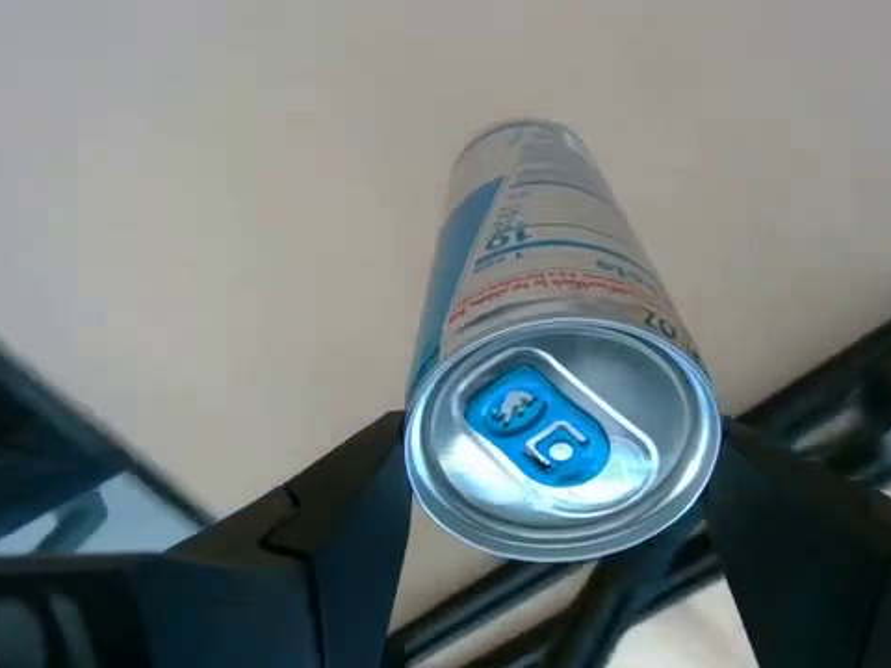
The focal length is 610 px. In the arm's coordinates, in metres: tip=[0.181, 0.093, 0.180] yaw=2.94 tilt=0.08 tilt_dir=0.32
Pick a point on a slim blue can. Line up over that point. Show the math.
Slim blue can: at (554, 353)
Spot straight below the gripper: (561, 439)
Gap right in the picture: about -0.002 m
Gap up in the picture: about 0.022 m
Picture right, in the arm's axes = (cos(yaw), sin(yaw)) = (cos(2.94), sin(2.94)) = (-0.980, 0.200)
Picture up, in the arm's axes = (-sin(yaw), cos(yaw)) = (-0.200, -0.980)
Move = gap right * picture right + gap up * picture up = -0.002 * (-0.980, 0.200) + 0.022 * (-0.200, -0.980) = (-0.002, -0.022) m
New position = tip + move = (0.181, 0.093) + (-0.002, -0.022) = (0.179, 0.071) m
Length of the move = sqrt((-0.002)^2 + (-0.022)^2) = 0.022 m
Lined up already (within 0.02 m)? 0.022 >= 0.02, so no
